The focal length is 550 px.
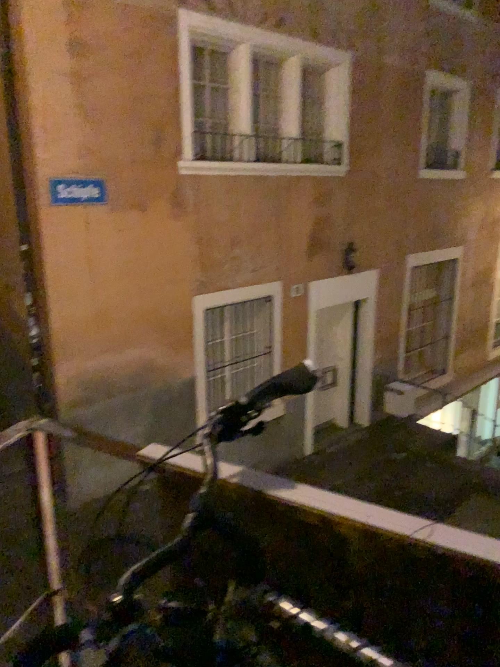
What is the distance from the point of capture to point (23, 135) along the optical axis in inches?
171

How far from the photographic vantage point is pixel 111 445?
108 cm

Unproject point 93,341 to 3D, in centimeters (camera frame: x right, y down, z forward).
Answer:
(-139, 14, 491)

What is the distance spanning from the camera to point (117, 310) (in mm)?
4992

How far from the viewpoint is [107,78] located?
4621mm

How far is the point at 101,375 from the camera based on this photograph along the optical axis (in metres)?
4.99

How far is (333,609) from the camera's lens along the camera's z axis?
0.98 m

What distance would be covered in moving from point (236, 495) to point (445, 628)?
377 mm

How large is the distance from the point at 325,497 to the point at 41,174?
424cm

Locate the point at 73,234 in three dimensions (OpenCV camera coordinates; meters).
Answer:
(-1.49, -0.78, 4.67)

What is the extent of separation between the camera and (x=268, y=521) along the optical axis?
984 millimetres

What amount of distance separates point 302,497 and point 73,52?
14.9 ft

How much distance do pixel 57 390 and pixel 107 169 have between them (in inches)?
78.2

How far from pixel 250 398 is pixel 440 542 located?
0.35 meters

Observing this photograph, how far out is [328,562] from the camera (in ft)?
3.12

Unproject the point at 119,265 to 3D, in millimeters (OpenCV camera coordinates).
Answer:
(-1167, -546, 4973)

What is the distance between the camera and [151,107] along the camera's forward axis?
16.3ft
